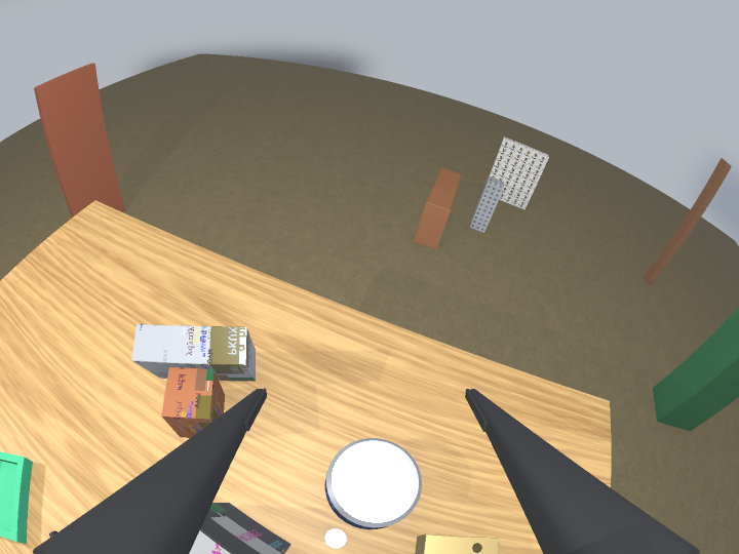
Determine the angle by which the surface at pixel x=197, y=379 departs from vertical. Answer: Approximately 90°
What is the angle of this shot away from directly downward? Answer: Approximately 45°
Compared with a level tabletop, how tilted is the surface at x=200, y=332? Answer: Approximately 17°
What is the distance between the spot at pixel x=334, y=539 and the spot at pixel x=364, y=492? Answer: Approximately 0.057 m
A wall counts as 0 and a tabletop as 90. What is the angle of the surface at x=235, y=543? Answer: Approximately 11°
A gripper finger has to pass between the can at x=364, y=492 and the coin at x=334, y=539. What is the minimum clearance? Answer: Approximately 0.008 m
